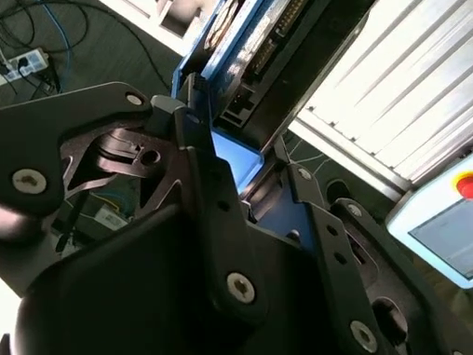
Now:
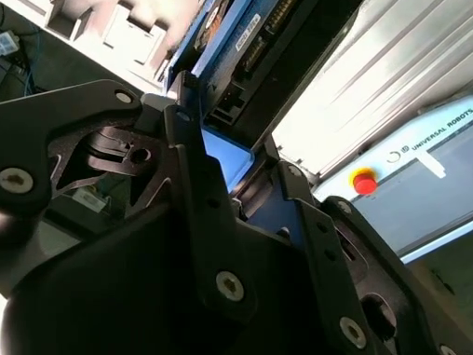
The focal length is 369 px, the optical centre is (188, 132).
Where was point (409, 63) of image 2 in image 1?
out of view
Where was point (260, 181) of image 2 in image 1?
moved
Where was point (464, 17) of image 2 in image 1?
out of view
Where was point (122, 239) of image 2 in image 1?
on the gripper
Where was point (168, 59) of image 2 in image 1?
hidden
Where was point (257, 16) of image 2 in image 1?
moved
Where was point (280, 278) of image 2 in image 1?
on the gripper
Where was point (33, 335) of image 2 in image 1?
on the gripper
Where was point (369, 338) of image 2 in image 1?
on the gripper
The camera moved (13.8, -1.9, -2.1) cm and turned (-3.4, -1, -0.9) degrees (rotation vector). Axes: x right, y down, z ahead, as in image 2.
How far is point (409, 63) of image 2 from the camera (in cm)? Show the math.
In image 1: out of view, so can't triangulate
Depth by eye ≈ 44.2 cm
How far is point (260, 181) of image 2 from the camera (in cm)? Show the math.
In image 1: it moved, so can't triangulate
Depth by eye ≈ 13.0 cm
